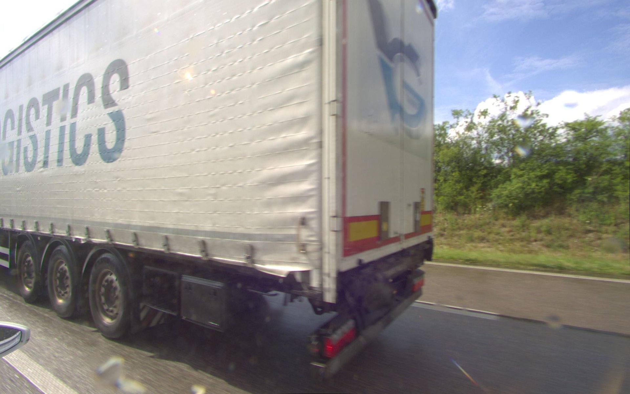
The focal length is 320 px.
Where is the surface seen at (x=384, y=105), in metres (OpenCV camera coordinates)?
(0.43, -0.59, 2.02)

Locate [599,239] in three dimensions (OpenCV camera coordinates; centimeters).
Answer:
(1014, 124, 1150)

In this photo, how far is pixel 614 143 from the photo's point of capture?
44.0 ft

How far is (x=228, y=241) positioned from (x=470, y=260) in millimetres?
7556

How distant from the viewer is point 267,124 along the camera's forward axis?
2291 millimetres

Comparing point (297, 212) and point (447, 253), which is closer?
point (297, 212)

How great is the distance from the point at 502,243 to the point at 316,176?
12978 millimetres

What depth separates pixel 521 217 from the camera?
13.7 metres

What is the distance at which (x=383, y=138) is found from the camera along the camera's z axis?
202 cm

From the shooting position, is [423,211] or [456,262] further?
[456,262]

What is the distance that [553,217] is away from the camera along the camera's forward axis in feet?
42.6

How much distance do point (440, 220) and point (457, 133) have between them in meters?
16.6

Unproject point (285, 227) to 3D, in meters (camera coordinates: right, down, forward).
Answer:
(-0.20, 0.16, 2.19)

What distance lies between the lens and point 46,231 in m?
4.46

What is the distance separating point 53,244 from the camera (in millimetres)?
4533

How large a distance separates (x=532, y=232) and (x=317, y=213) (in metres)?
13.5

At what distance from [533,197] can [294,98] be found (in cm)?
1458

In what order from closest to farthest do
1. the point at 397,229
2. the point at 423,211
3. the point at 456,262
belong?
the point at 397,229 < the point at 423,211 < the point at 456,262

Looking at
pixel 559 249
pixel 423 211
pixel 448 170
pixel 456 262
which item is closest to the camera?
pixel 423 211

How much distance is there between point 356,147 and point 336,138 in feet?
0.45

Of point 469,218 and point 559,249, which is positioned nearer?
point 559,249

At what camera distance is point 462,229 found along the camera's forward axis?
14131 millimetres

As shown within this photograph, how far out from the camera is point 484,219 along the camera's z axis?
46.5 feet
